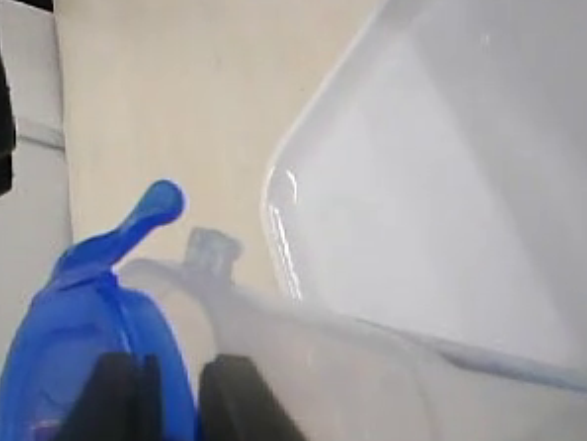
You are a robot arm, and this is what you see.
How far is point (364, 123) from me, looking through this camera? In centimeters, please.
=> 42.6
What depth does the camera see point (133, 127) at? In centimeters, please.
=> 67.6
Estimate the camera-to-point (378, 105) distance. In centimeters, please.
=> 41.8
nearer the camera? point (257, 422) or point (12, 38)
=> point (257, 422)
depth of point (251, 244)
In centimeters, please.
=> 49.7
